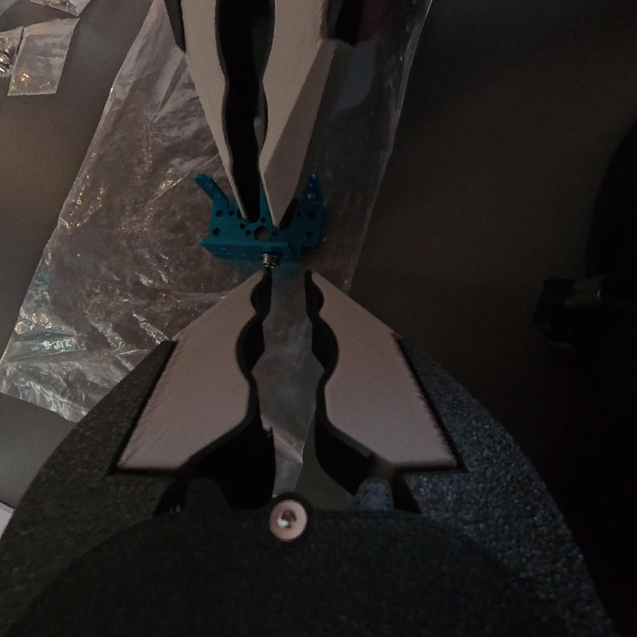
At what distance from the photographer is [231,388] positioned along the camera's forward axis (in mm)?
78

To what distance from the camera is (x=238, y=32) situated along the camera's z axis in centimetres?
11.0

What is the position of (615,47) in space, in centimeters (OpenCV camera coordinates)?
(13.3, -12.4, 15.7)

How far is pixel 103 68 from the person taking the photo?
195 mm

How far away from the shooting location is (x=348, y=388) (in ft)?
0.265

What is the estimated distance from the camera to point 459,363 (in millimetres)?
144

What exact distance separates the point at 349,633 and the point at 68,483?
0.052 meters

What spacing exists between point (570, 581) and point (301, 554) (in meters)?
0.040

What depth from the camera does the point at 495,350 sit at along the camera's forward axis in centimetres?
14.3

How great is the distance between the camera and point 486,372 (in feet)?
0.467

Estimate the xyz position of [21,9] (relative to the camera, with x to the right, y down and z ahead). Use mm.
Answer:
(-216, -223, 213)

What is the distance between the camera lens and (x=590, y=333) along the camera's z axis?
0.426 ft

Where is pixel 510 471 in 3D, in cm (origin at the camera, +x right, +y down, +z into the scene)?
(3.6, 2.9, 6.7)

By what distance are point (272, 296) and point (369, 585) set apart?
124 millimetres

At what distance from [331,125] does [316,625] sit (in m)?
0.186

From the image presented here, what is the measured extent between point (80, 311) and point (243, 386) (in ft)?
0.474

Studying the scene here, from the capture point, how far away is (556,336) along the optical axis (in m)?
0.135

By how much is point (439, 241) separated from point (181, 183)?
13.7 centimetres
